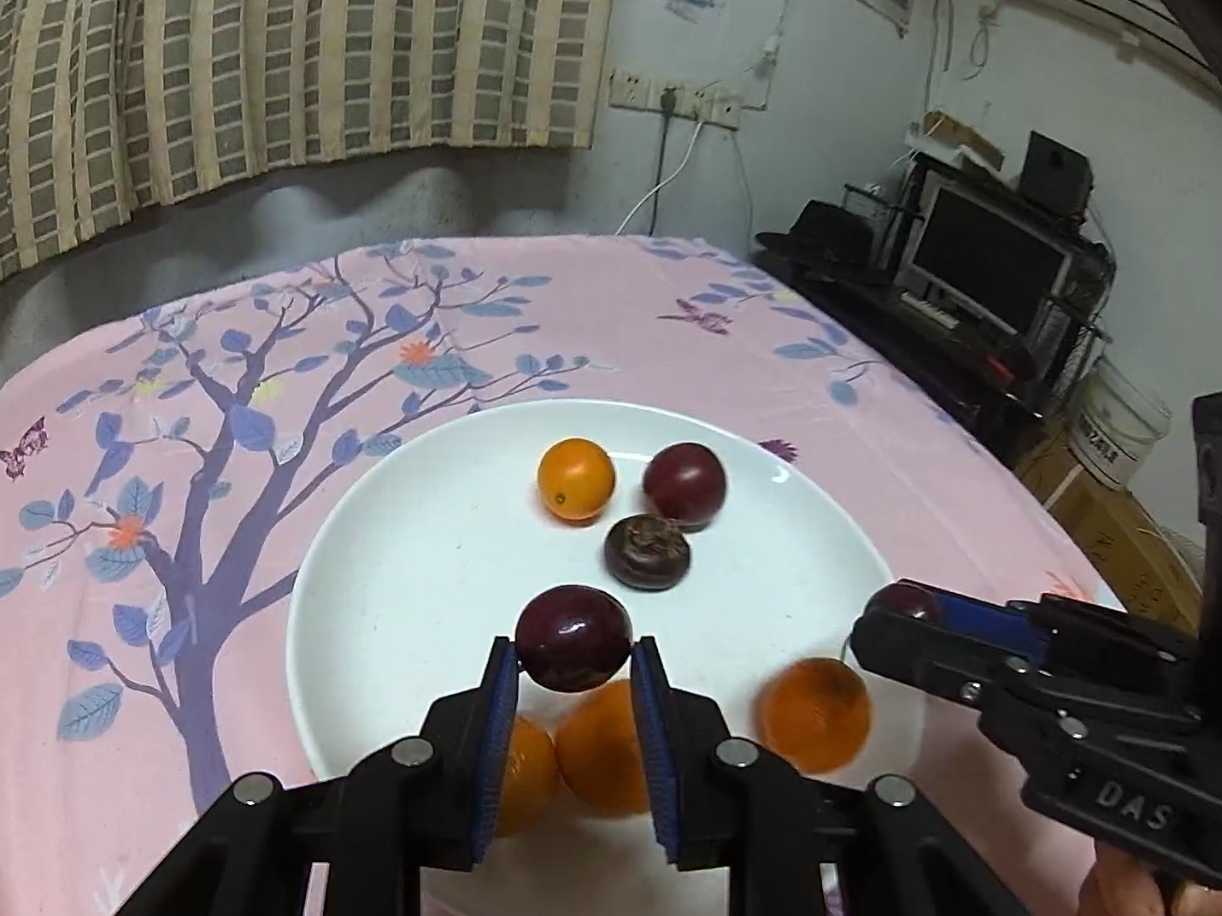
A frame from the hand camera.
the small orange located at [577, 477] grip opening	1.5 inches
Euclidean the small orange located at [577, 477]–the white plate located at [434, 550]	2.8 inches
